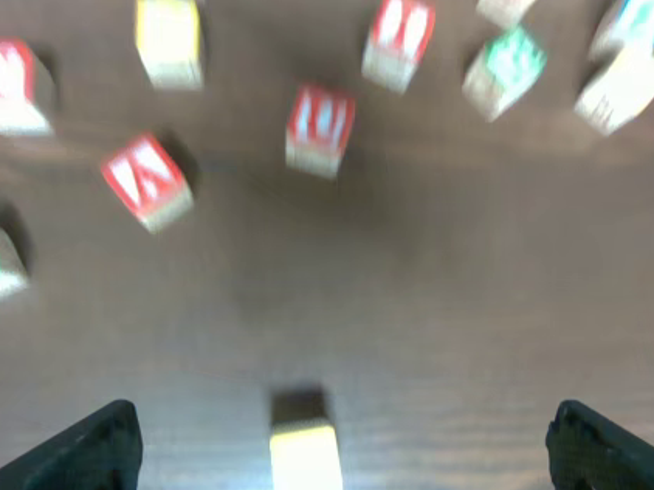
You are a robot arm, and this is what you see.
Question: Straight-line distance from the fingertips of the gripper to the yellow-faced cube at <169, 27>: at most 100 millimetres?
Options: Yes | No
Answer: No

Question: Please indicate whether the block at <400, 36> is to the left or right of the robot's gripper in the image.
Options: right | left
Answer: right

